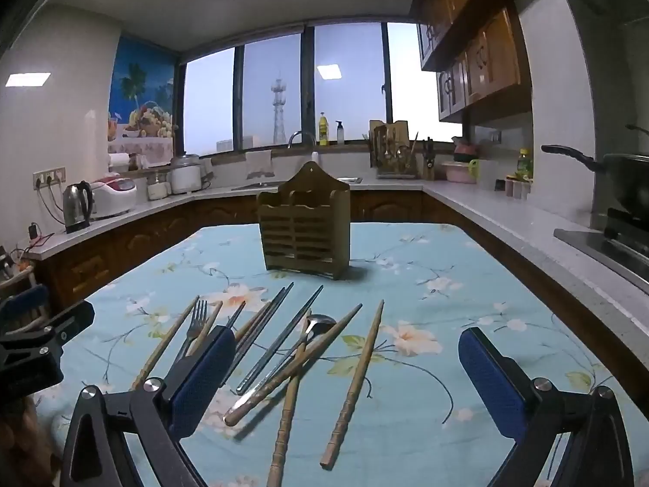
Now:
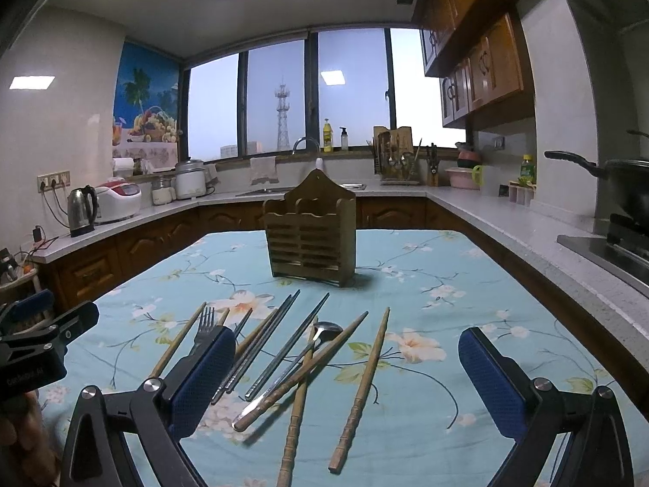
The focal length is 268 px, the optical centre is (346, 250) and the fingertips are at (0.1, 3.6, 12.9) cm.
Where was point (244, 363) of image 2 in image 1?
[236, 356]
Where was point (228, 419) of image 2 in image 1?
[219, 413]
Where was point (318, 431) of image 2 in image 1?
[310, 426]
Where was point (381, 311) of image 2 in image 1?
[375, 303]
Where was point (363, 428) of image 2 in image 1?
[356, 423]
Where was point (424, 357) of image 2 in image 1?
[419, 350]
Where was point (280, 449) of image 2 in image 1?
[271, 444]
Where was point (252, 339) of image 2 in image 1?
[245, 332]
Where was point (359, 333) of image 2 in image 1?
[353, 325]
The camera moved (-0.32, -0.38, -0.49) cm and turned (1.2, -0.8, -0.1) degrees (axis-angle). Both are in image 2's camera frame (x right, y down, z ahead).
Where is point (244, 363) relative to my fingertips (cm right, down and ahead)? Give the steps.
In image 1: (236, 356)
Lens distortion: too large to triangulate
Estimated depth: about 24.8 cm
Right of the camera: about -10.7 cm
Down from the camera: about 11.8 cm
Offset = (right, down, depth) - fingertips = (-10.7, 11.8, 24.8) - (0.1, 3.6, 12.9) = (-10.8, 8.2, 11.9) cm
Would closing now pinch that exact spot? no
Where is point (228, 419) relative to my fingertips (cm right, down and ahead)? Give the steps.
In image 1: (219, 413)
Lens distortion: too large to triangulate
Estimated depth: about 17.4 cm
Right of the camera: about -9.8 cm
Down from the camera: about 14.0 cm
Offset = (right, down, depth) - fingertips = (-9.8, 14.0, 17.4) - (0.1, 3.6, 12.9) = (-9.9, 10.4, 4.5) cm
Would closing now pinch that exact spot? no
